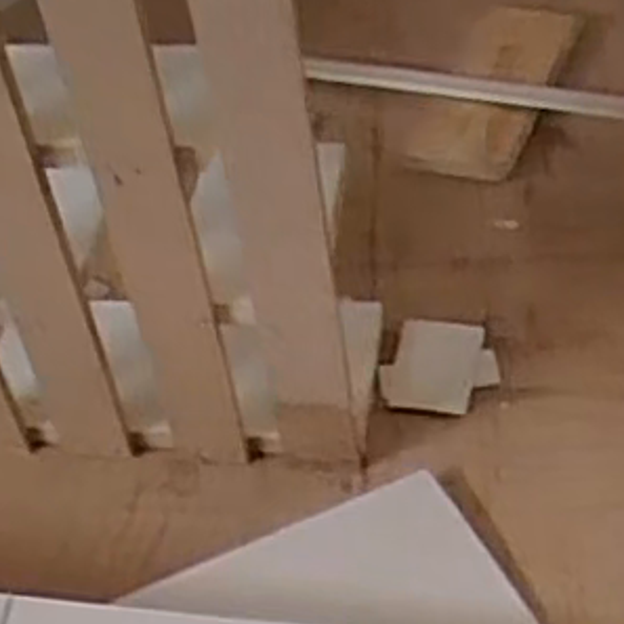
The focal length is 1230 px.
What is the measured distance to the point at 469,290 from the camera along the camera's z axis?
90.6 centimetres

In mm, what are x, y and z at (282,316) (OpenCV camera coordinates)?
(-17, 2, 723)

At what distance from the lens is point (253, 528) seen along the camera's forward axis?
0.788 meters

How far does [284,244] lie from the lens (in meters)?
0.694

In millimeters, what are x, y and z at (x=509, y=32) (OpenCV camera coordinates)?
(177, -251, 1101)

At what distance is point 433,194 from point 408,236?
0.132 ft

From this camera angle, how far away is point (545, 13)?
3.619 ft

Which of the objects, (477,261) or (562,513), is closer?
(562,513)

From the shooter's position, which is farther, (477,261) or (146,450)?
(477,261)

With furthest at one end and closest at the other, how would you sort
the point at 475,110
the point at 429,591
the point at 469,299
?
the point at 475,110 → the point at 469,299 → the point at 429,591

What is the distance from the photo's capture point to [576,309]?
86.6 cm

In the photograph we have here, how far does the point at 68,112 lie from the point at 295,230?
0.469 feet

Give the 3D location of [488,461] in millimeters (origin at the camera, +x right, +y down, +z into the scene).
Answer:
(111, 93, 788)

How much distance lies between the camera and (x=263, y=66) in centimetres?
61.4

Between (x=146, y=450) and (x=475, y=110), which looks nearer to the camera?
(x=146, y=450)

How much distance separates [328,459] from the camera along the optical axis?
79.0 centimetres

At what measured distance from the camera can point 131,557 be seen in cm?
78.3

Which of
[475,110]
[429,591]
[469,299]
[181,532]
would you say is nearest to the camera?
[429,591]

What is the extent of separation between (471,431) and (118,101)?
1.090 ft

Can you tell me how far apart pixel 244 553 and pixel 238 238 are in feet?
0.608

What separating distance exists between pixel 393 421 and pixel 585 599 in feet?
0.543

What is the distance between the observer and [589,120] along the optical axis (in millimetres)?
964

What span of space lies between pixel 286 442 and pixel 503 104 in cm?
37.6
